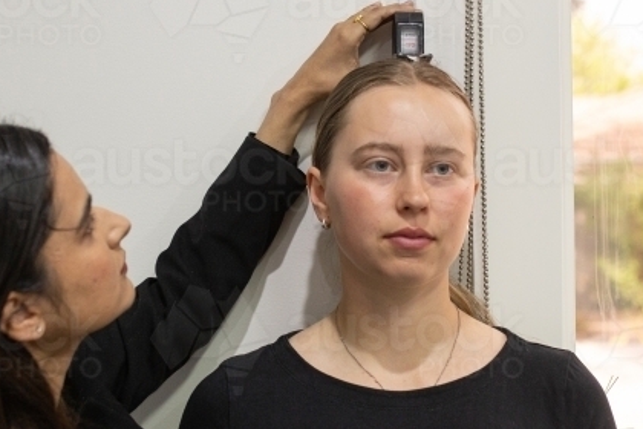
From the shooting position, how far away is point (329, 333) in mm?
1161

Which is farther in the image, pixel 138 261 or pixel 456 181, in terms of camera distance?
pixel 138 261

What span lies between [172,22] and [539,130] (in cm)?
44

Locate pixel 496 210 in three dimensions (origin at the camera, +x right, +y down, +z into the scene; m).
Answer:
(0.20, 0.00, 1.26)

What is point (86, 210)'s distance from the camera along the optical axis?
0.97 metres

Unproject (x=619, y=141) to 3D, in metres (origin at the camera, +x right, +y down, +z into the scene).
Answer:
(0.36, -0.09, 1.33)

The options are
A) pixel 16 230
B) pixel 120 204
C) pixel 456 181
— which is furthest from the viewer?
pixel 120 204

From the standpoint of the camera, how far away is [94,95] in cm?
129

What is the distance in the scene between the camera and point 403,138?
1068 millimetres

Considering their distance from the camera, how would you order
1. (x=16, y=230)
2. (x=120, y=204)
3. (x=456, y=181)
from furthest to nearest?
(x=120, y=204)
(x=456, y=181)
(x=16, y=230)

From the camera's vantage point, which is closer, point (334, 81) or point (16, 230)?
point (16, 230)

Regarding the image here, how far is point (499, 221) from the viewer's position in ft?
4.13

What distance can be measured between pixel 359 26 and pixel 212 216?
0.26 meters

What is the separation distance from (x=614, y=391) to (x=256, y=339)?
43 cm

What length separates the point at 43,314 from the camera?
3.07ft

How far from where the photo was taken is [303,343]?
116cm

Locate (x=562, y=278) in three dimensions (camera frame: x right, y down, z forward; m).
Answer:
(0.28, 0.07, 1.26)

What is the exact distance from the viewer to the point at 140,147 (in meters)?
1.28

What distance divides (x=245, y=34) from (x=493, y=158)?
318mm

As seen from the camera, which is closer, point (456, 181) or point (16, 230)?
point (16, 230)

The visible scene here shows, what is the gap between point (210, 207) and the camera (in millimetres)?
1209

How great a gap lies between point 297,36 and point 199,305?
33cm

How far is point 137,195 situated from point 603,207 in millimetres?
557
